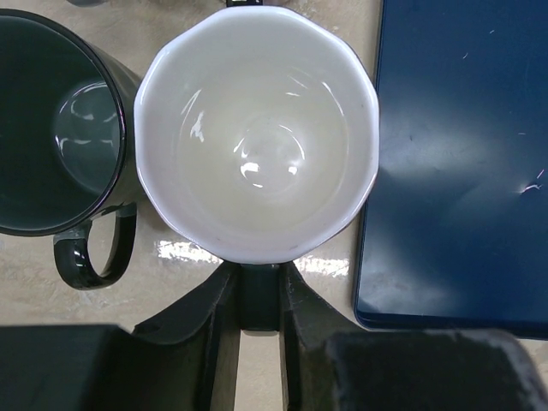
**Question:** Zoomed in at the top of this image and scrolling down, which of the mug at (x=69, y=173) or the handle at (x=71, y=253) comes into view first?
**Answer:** the mug

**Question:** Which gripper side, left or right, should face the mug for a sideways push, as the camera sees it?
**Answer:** left

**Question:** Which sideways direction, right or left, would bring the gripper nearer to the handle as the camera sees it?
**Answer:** left

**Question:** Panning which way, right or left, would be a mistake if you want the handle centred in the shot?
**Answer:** right

